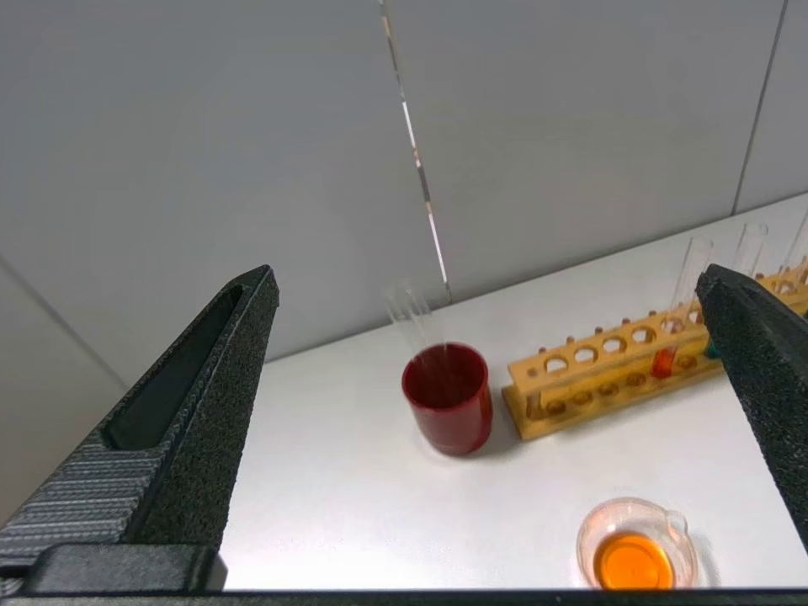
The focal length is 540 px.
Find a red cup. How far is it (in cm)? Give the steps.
Location: (446, 373)
Opposite edges: (430, 346), (476, 449)
Apparent size = sqrt((476 - 430)^2 + (449 - 346)^2) = 113 px
Actual size ≈ 11.2 cm
Distance from the camera = focal length * actual size / apparent size = 540 * 11.2 / 113 = 53.5 cm
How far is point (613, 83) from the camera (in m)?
0.56
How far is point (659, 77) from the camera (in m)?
0.57
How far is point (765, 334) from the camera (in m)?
0.10
